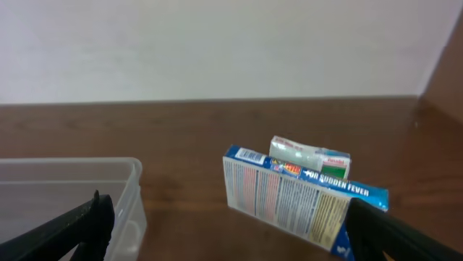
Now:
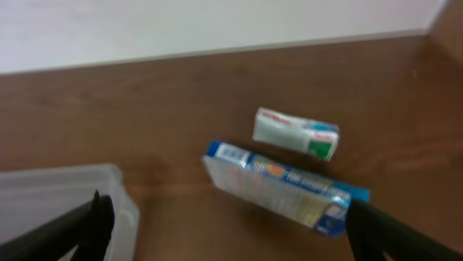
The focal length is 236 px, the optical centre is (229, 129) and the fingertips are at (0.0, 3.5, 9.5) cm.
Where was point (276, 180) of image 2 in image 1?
[293, 179]
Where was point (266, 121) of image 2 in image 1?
[281, 146]
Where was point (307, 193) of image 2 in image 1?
[324, 193]
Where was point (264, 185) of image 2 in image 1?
[280, 190]
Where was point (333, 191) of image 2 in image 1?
[351, 188]
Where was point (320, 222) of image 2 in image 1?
[340, 239]
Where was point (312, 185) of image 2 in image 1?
[331, 182]
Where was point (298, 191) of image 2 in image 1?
[315, 191]
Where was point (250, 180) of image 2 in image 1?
[266, 184]
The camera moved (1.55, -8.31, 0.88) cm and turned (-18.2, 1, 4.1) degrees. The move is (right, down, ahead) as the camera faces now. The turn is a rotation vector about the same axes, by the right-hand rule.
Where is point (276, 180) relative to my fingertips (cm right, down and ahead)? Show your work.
Same point in image 1: (293, 179)
Lens distortion: small
With the camera's turn undone = (293, 179) rotated by (18.2, -1, -4.1) degrees = (288, 99)
Shift in y = 99 − 180 = -81 px
Pixels from centre = 99 − 129 = -30 px
Depth = (focal length × move down − pixels from centre × move ahead) ÷ shift = (236 × (-8.31) − (-30) × 0.88) ÷ (-81) = (-1961.16 − (-26.4)) ÷ (-81) = -1934.76 ÷ (-81) = 23.9 cm
Right of the camera = (x − centre x) × depth ÷ focal length = (276 − 229) × 23.9 ÷ 236 = 4.8 cm
Down from the camera = (y − centre y) × depth ÷ focal length = (180 − 129) × 23.9 ÷ 236 = 5.2 cm
Offset = (right, down, depth) − fingertips = (4.8, 5.2, 23.9) − (0.0, 3.5, 9.5) = (4.8, 1.7, 14.4) cm
Would the fingertips close on that exact spot? no
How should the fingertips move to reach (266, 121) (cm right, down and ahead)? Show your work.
Same point in image 1: (281, 146)
Lens distortion: small
With the camera's turn undone = (281, 146) rotated by (18.2, -1, -4.1) degrees = (277, 66)
Shift in y = 66 − 121 = -55 px
Pixels from centre = 66 − 129 = -63 px
Depth = (focal length × move down − pixels from centre × move ahead) ÷ shift = (236 × (-8.31) − (-63) × 0.88) ÷ (-55) = (-1961.16 − (-55.44)) ÷ (-55) = -1905.72 ÷ (-55) = 34.6 cm
Right of the camera = (x − centre x) × depth ÷ focal length = (266 − 229) × 34.6 ÷ 236 = 5.4 cm
Down from the camera = (y − centre y) × depth ÷ focal length = (121 − 129) × 34.6 ÷ 236 = -1.2 cm
Offset = (right, down, depth) − fingertips = (5.4, -1.2, 34.6) − (0.0, 3.5, 9.5) = (5.4, -4.7, 25.1) cm
Would the fingertips close on that exact spot? no
